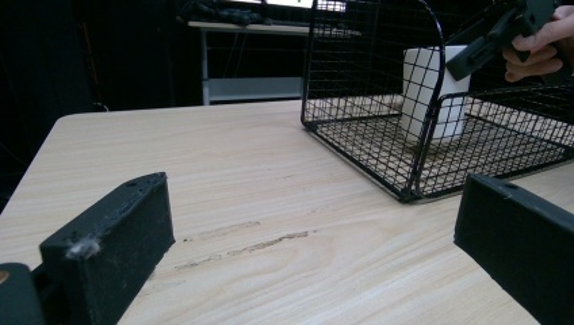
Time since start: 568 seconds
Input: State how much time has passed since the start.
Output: 568 seconds have passed since the start.
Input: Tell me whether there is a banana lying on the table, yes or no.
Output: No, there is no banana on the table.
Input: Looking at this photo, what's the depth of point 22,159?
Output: About 122.8 centimetres.
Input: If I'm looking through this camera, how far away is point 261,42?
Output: About 211.8 centimetres.
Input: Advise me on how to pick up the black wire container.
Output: Grip it firmly by its thick outer frame and keep it level so that nothing inside tips over.
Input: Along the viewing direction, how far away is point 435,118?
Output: About 21.9 centimetres.
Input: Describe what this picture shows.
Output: A black wire mesh basket with a white object inside stands on a light wooden table, with a hand holding a dark tool at the right and two dark gripper jaws in the foreground.
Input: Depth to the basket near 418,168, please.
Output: About 24.2 centimetres.
